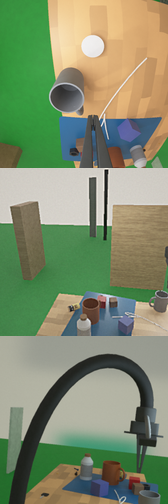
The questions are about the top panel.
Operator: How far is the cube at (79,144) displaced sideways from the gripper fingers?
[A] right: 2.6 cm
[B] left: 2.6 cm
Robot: B
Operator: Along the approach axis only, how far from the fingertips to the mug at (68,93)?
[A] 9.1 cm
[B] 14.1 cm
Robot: B
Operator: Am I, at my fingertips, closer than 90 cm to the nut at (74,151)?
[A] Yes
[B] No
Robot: A
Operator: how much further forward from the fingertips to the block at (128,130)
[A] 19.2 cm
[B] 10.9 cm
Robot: B
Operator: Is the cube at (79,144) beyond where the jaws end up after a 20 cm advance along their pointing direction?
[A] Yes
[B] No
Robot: B
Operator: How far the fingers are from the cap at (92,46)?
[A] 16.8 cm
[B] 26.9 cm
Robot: A
